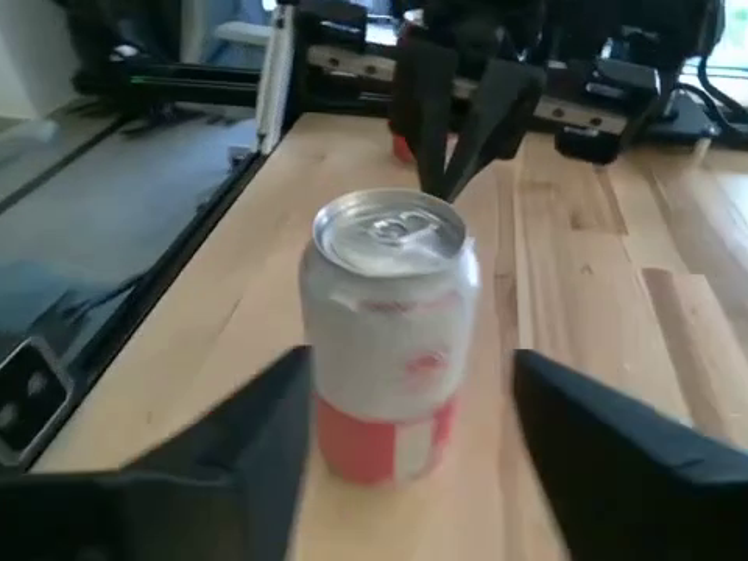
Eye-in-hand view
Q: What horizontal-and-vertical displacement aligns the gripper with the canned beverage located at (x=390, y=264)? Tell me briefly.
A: You'd go 0.007 meters left and 0.006 meters up.
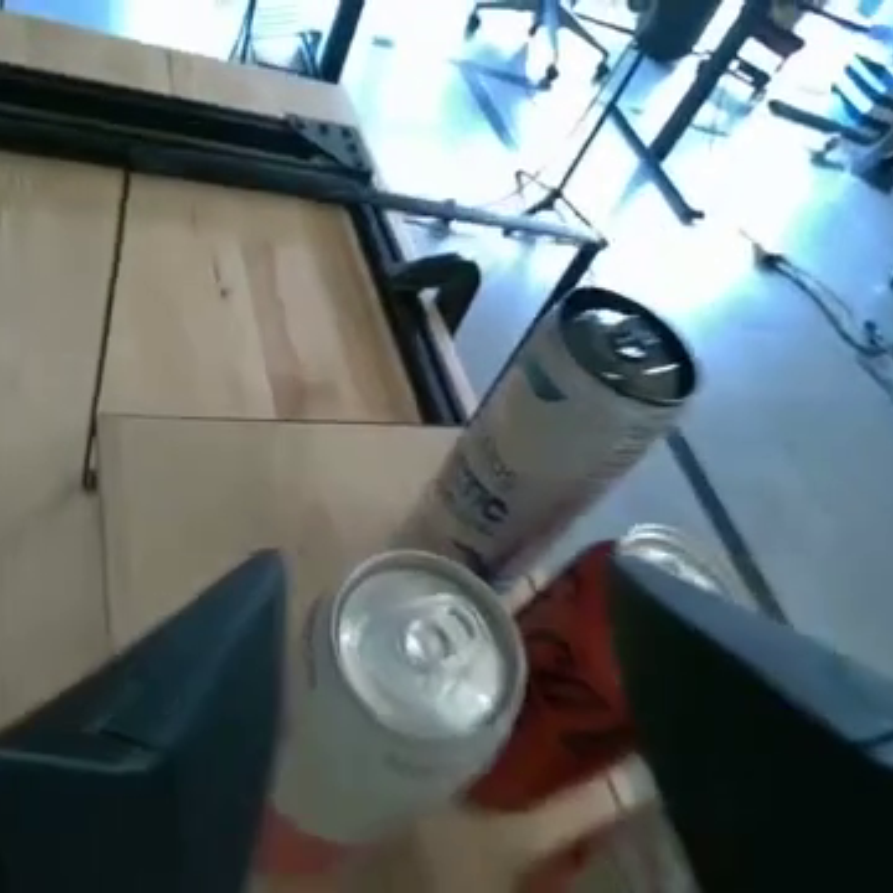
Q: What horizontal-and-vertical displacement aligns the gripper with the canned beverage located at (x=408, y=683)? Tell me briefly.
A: You'd go 0.007 meters left and 0.069 meters down.
